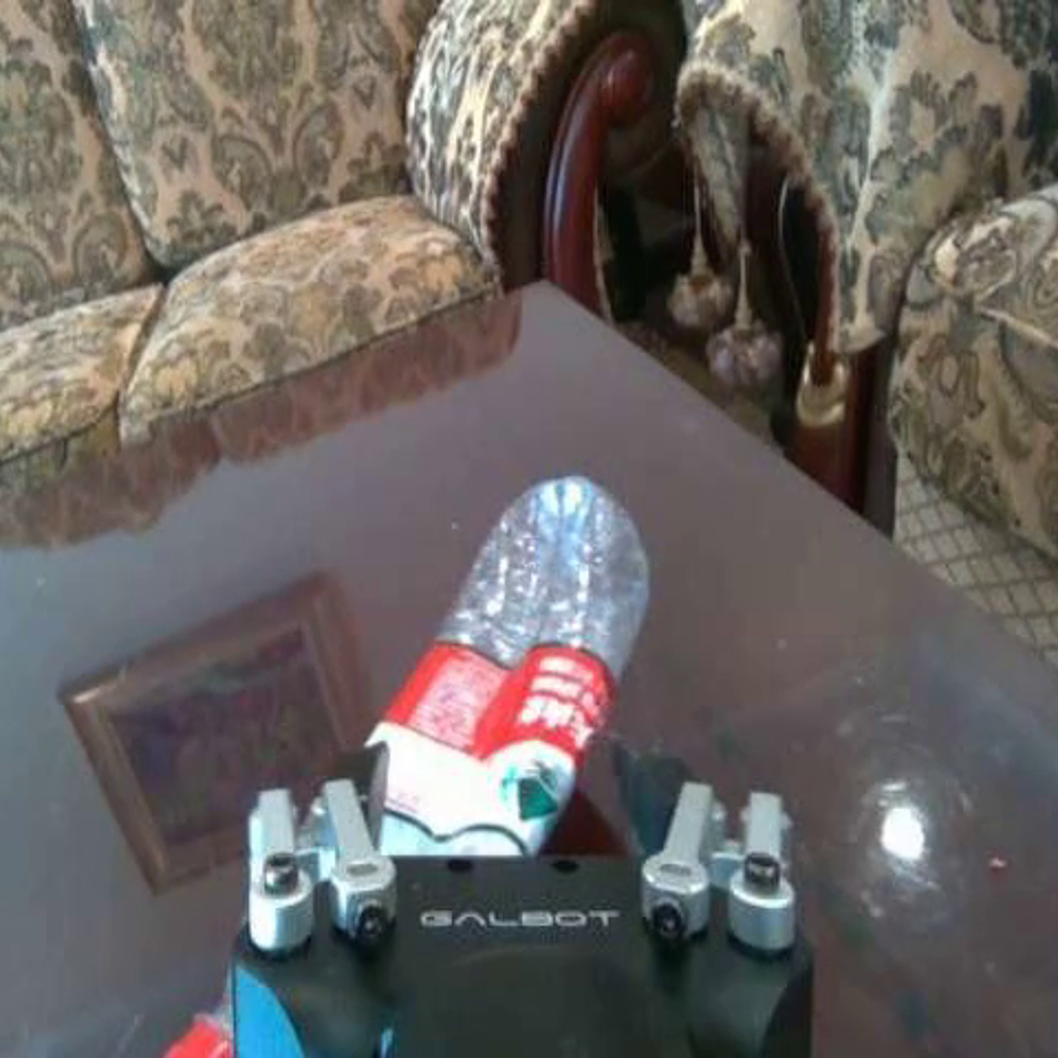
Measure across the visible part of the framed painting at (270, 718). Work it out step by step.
Actual span ≈ 11.5 cm
Endpoints: (104, 793), (361, 678)
Span in pixels = √((361 - 104)² + (793 - 678)²) = 282 px
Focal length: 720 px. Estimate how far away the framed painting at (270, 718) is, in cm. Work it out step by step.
Distance = focal length · actual span / span in pixels = 720 · 11.5 / 282 = 29.4 cm
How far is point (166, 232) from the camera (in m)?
1.359
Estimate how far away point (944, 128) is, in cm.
66.7
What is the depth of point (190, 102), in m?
1.311
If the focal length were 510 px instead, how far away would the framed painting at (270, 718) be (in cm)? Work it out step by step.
Distance = focal length · actual span / span in pixels = 510 · 11.5 / 282 = 20.8 cm
